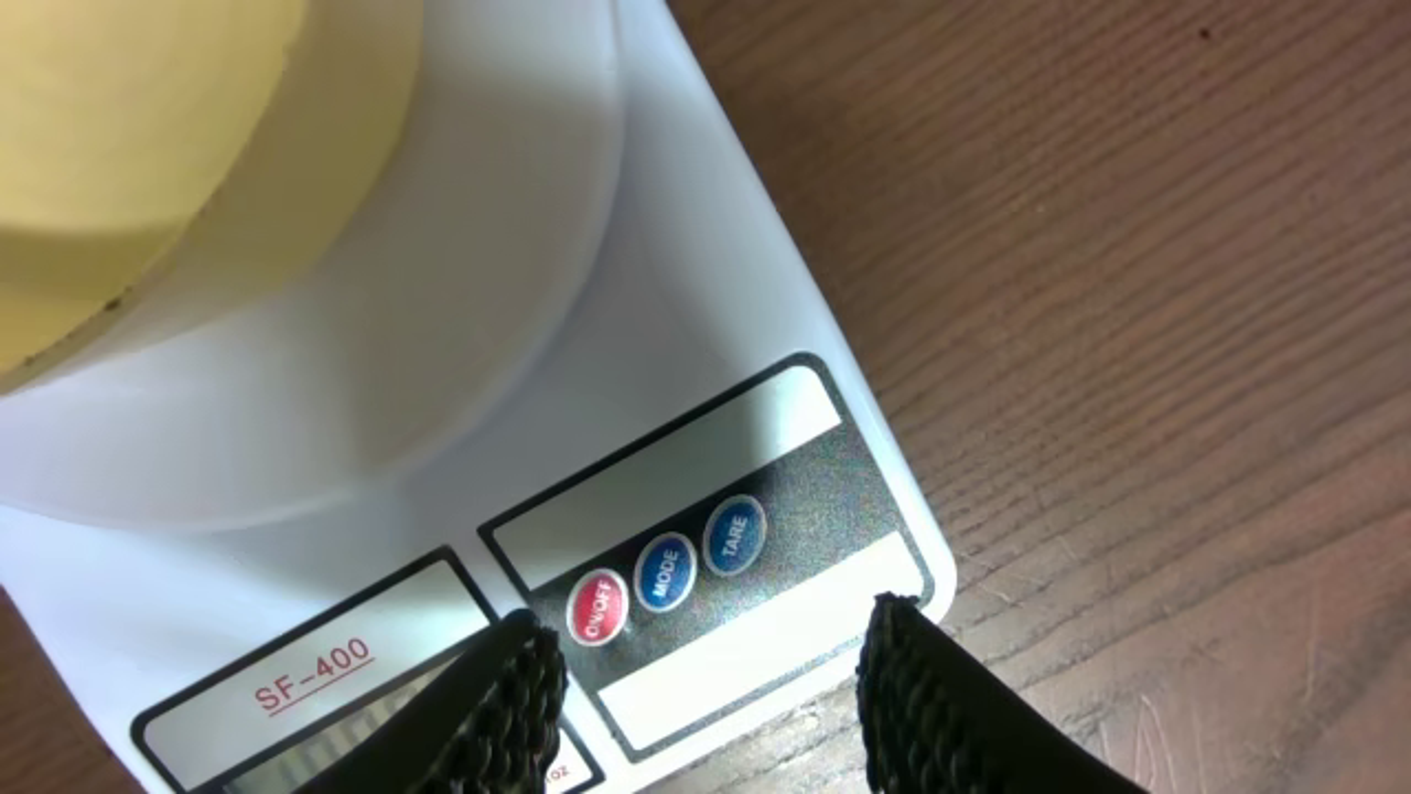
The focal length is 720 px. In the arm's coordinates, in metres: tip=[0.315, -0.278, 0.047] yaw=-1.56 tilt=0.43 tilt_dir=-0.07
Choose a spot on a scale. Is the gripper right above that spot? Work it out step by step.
Scale: pixel (673, 499)
Going straight down, the gripper lands at: (697, 575)
Offset right in the picture ≈ -0.005 m
Offset up in the picture ≈ 0.014 m
Picture right, in the arm's axes = (cos(yaw), sin(yaw)) = (cos(-1.56), sin(-1.56)) = (0.011, -1.000)
Picture up, in the arm's axes = (-sin(yaw), cos(yaw)) = (1.000, 0.011)
Move = offset right * picture right + offset up * picture up = -0.005 * (0.011, -1.000) + 0.014 * (1.000, 0.011) = (0.014, 0.005) m
Goal = tip + move = (0.315, -0.278) + (0.014, 0.005) = (0.329, -0.273) m
Distance to move = sqrt(0.014^2 + 0.005^2) = 0.015 m
Lined up (within 0.02 m)? 0.015 < 0.02, so yes
